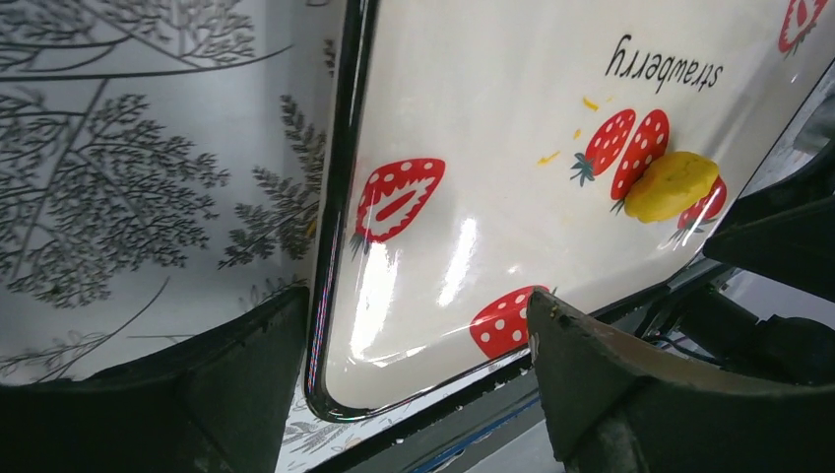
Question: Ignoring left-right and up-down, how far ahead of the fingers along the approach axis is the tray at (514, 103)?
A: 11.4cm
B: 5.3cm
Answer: B

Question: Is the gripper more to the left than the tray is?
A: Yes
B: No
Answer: A

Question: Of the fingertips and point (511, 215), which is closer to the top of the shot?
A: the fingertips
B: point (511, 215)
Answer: B

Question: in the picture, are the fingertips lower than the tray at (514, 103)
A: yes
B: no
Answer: A

